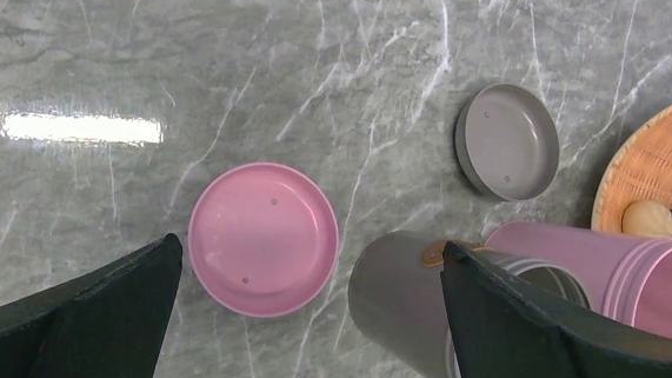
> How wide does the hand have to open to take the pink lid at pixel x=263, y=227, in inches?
4.4 in
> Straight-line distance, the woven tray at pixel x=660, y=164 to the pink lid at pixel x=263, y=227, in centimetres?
47.4 cm
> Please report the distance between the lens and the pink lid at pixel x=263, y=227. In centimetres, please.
35.5 cm
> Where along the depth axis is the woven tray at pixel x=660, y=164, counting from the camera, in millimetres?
529 mm
